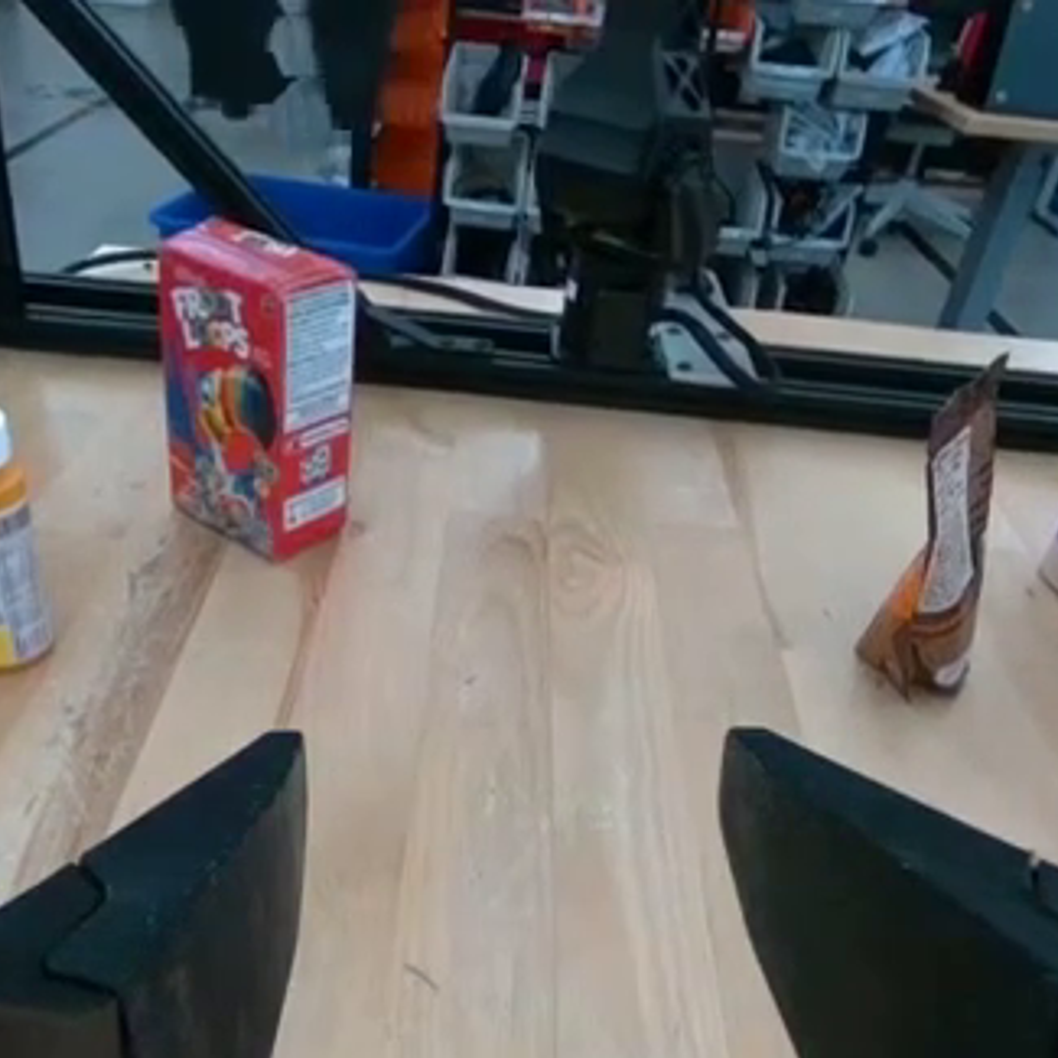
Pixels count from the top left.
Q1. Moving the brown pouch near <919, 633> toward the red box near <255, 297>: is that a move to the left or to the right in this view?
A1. left

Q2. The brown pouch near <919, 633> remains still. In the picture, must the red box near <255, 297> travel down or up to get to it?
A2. down

